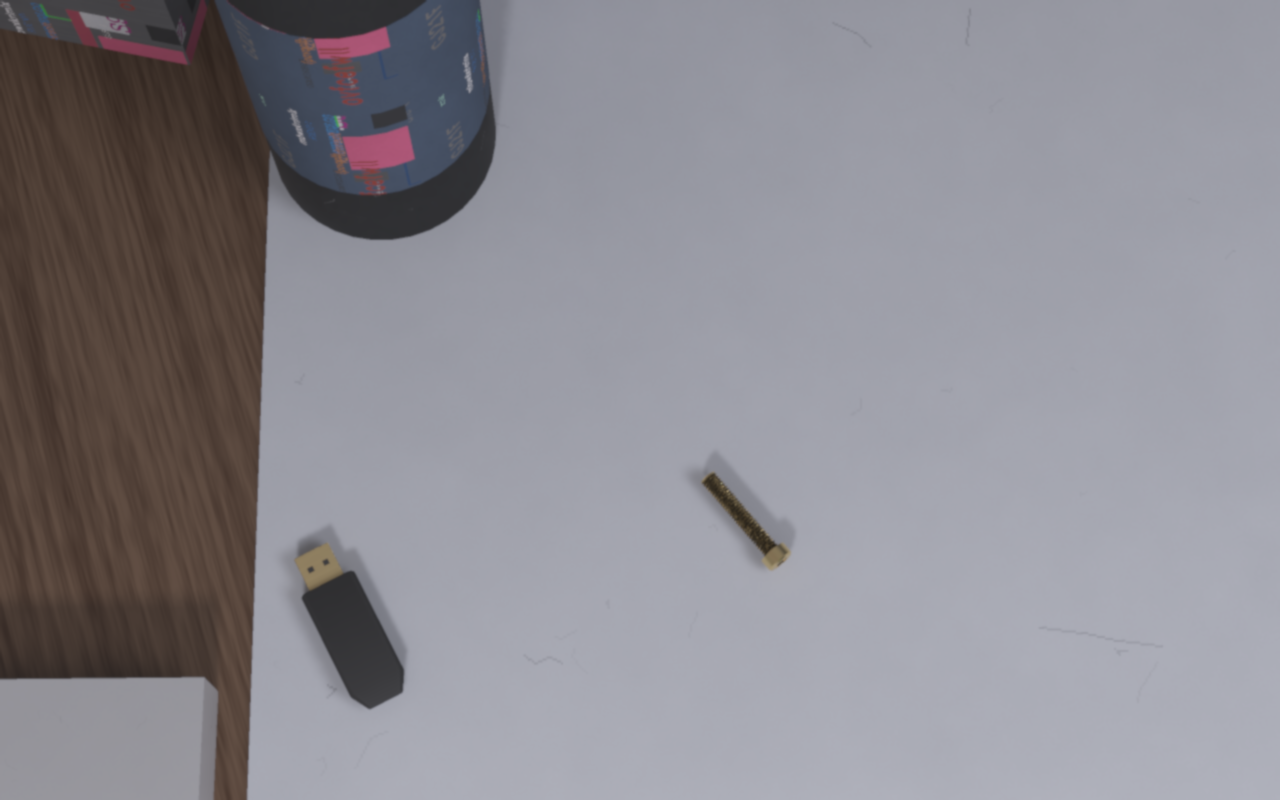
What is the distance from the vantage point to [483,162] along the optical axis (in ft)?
2.46

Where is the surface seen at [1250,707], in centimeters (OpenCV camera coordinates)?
(19.3, 9.7, 71.2)

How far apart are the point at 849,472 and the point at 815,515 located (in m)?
0.02

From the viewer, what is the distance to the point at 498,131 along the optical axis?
769 mm

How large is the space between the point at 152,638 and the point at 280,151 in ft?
0.52

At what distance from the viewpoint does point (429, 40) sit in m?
0.64

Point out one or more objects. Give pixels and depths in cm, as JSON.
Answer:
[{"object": "USB stick", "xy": [350, 629], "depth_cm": 70.9}]

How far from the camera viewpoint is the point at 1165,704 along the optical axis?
0.71m

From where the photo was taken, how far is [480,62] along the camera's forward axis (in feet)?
2.28

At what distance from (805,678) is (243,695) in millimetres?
177

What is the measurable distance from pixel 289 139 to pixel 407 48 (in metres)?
0.08

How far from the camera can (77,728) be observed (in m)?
0.68

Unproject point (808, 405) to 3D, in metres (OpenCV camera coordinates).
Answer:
(0.055, 0.002, 0.741)

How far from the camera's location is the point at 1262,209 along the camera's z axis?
2.502 feet

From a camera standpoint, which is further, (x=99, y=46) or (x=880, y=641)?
(x=99, y=46)

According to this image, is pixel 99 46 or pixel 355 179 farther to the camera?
pixel 99 46

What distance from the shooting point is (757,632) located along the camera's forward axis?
71.8 centimetres

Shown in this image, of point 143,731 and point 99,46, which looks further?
point 99,46
